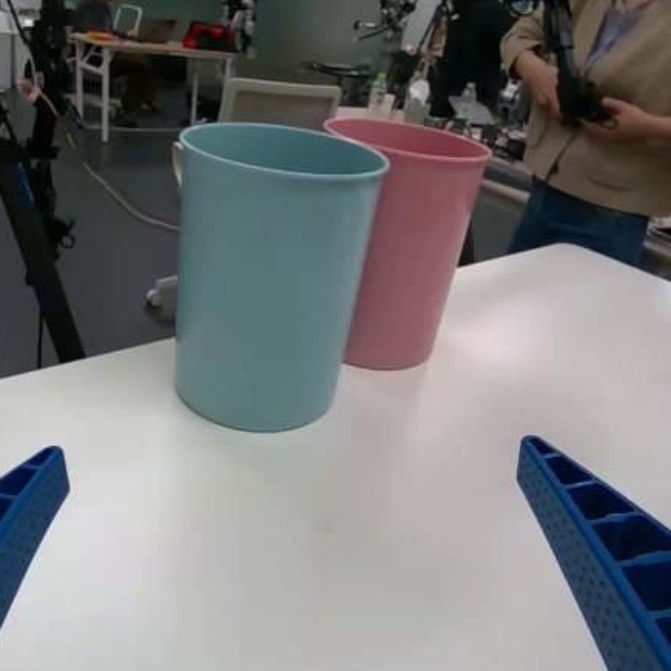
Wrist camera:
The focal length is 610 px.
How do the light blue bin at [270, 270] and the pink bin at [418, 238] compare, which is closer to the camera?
light blue bin
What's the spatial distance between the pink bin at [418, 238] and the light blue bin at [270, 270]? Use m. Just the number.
0.165
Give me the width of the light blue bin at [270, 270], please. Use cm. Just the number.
12.8
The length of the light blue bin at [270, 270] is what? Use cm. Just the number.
24.5
